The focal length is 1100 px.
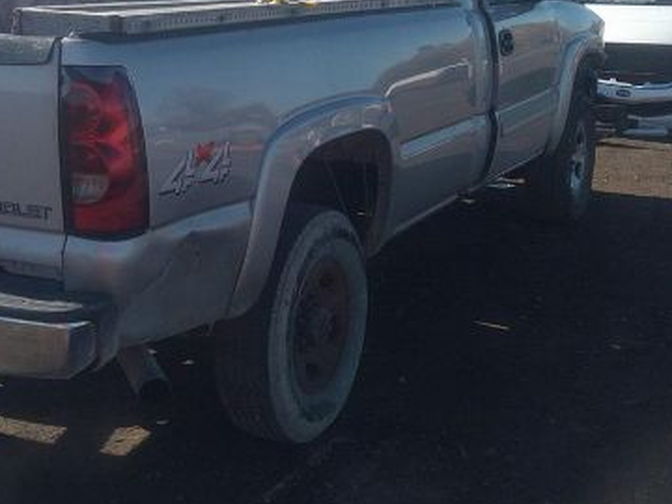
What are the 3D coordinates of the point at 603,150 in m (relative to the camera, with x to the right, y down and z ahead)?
(2.35, -0.92, 10.23)

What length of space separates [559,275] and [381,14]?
2.46m

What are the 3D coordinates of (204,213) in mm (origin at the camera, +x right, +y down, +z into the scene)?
(-390, -113, 3269)

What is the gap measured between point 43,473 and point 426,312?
2350 millimetres

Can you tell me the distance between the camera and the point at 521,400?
4.69 m

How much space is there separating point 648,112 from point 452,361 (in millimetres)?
6044

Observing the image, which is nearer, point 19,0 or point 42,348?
point 42,348

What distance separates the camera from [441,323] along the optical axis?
554cm

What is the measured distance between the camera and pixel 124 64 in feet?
9.57

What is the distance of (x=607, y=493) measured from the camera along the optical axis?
397 centimetres

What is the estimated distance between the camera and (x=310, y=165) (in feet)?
13.2

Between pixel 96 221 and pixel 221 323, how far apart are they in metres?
0.90

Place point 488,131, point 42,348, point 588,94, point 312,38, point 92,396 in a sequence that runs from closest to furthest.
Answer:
point 42,348, point 312,38, point 92,396, point 488,131, point 588,94

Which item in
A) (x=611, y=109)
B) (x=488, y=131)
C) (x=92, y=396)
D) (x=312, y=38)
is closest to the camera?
(x=312, y=38)

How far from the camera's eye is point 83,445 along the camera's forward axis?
4.16 metres

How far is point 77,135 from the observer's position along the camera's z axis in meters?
2.90

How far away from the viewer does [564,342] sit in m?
5.36

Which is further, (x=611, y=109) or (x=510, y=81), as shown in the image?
(x=611, y=109)

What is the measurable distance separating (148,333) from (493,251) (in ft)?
13.0

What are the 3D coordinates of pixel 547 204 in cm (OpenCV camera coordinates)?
(131, -31, 722)

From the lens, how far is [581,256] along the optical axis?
679 cm

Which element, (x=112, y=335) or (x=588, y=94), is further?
(x=588, y=94)

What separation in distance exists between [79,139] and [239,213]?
668mm
